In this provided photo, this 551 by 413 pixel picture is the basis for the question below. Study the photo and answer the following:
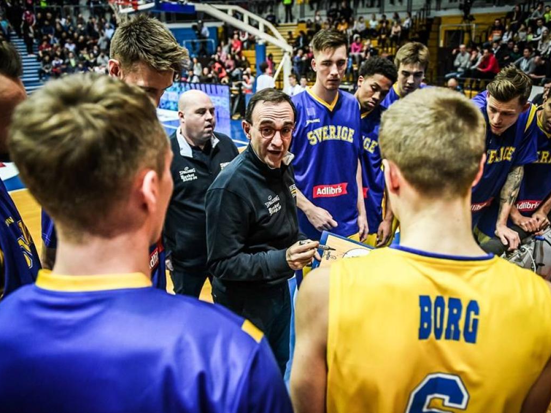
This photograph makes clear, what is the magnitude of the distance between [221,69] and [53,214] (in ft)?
59.9

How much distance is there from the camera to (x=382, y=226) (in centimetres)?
423

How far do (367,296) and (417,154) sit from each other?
40 cm

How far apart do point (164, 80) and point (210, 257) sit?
3.23 feet

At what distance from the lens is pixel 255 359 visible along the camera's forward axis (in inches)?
38.4

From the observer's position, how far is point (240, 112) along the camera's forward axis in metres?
16.0

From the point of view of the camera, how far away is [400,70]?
4552mm

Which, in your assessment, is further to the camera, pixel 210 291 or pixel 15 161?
pixel 210 291

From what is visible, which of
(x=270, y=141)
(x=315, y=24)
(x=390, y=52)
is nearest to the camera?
(x=270, y=141)

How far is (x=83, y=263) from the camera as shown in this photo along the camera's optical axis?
1.01 m

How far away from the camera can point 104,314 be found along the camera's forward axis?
0.95 meters

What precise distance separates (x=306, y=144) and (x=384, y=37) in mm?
16452

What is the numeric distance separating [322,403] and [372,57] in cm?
354

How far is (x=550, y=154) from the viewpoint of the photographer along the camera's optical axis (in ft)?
12.8

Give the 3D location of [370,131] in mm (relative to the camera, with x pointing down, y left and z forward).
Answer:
(-682, -871, 4123)

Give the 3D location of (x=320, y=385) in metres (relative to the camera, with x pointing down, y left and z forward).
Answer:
(0.52, -0.13, 1.32)

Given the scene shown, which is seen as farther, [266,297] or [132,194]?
[266,297]

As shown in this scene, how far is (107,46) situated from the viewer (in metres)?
22.5

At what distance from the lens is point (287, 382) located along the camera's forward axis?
10.4ft

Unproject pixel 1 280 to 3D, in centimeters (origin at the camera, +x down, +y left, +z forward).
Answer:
(27, 100, 166)

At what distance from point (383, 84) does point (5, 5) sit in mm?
24789

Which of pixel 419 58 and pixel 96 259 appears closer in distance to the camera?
pixel 96 259

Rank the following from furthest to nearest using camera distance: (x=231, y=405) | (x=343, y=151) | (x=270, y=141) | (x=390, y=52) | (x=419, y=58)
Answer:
1. (x=390, y=52)
2. (x=419, y=58)
3. (x=343, y=151)
4. (x=270, y=141)
5. (x=231, y=405)
